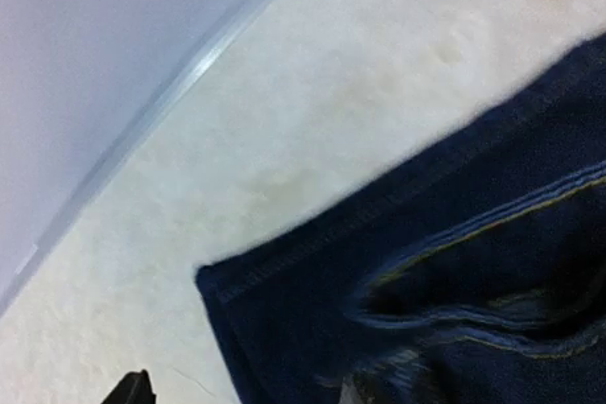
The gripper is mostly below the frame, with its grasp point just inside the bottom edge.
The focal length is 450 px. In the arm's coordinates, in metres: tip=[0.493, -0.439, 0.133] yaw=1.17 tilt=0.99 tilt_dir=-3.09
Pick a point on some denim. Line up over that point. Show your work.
Denim: pixel (490, 279)
Going straight down, the gripper lands at: (382, 369)
Offset right in the picture: about 0.050 m
Offset up in the picture: about 0.033 m
Picture right, in the arm's axes = (cos(yaw), sin(yaw)) = (cos(1.17), sin(1.17)) = (0.390, 0.921)
Picture up, in the arm's axes = (-sin(yaw), cos(yaw)) = (-0.921, 0.390)
Move = offset right * picture right + offset up * picture up = 0.050 * (0.390, 0.921) + 0.033 * (-0.921, 0.390) = (-0.011, 0.059) m
Goal = tip + move = (0.493, -0.439) + (-0.011, 0.059) = (0.482, -0.380) m
Length of the move = sqrt((-0.011)^2 + 0.059^2) = 0.060 m
Already lined up (within 0.02 m)? 0.060 >= 0.02, so no
